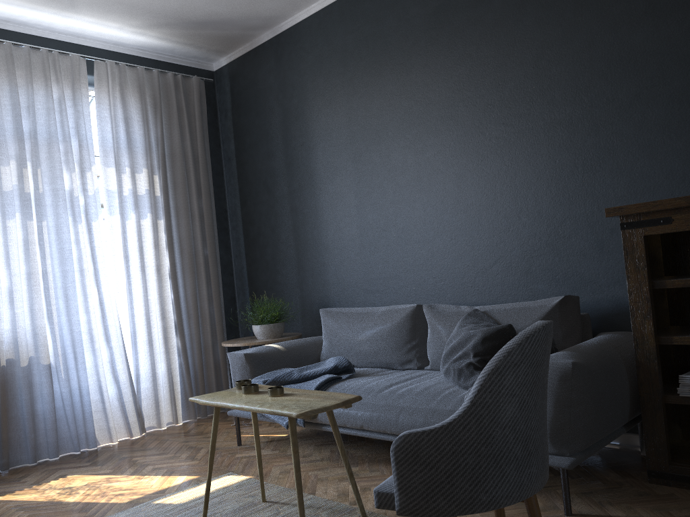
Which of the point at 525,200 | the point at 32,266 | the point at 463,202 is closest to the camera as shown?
the point at 525,200

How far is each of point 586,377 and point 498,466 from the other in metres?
0.91

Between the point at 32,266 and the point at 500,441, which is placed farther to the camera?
the point at 32,266

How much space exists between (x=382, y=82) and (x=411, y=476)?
3.00m

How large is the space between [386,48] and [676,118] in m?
1.88

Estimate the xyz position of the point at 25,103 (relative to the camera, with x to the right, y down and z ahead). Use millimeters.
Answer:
(-2152, -1112, 4031)

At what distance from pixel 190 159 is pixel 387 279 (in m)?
1.98

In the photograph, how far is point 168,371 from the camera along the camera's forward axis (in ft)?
15.0

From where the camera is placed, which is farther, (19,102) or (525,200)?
(19,102)

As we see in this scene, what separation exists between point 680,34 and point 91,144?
373cm

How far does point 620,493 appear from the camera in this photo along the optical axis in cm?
244

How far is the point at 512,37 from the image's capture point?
3284 millimetres

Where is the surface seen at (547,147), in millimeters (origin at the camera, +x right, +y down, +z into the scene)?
(1077, -644, 3179)

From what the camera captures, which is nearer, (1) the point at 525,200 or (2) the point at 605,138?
(2) the point at 605,138

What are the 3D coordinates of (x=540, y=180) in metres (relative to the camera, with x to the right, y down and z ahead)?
(1.05, -0.47, 3.22)

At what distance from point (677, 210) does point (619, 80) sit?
865 mm

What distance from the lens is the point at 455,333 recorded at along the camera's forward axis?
2.99 m

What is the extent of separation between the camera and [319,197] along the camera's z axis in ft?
14.6

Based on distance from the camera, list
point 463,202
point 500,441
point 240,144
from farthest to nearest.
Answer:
point 240,144, point 463,202, point 500,441

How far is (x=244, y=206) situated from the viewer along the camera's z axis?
5.13 m

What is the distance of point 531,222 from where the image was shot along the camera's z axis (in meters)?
3.27

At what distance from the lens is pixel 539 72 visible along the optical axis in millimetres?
3187

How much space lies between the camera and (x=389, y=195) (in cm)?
398
